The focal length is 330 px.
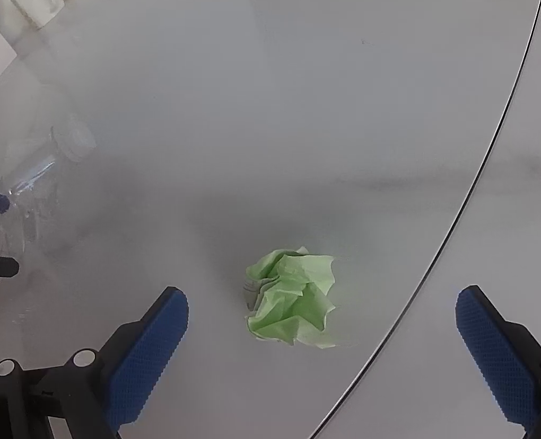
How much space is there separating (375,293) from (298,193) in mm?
62

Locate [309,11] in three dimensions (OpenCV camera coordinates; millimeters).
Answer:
(26, -165, 221)

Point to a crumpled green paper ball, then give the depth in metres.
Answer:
(293, 297), 0.123 metres

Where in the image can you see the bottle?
(30,172)

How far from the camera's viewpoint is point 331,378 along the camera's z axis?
127mm

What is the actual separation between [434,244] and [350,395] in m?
0.078

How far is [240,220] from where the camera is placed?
16.5 cm

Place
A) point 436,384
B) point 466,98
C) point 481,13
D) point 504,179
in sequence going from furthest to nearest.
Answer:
1. point 481,13
2. point 466,98
3. point 504,179
4. point 436,384

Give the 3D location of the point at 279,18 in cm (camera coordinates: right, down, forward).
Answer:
(0.2, -15.9, 22.5)

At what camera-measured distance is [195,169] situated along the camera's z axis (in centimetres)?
18.4

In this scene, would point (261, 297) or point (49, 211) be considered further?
point (49, 211)

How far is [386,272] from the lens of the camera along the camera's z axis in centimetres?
13.8

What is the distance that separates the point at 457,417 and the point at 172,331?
121 millimetres

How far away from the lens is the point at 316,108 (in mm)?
180

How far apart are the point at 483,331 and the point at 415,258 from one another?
0.061 metres

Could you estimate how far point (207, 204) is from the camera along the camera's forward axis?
6.84 inches

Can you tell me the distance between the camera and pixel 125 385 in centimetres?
7.0

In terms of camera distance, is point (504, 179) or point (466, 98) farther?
point (466, 98)

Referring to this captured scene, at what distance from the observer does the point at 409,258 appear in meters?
0.137
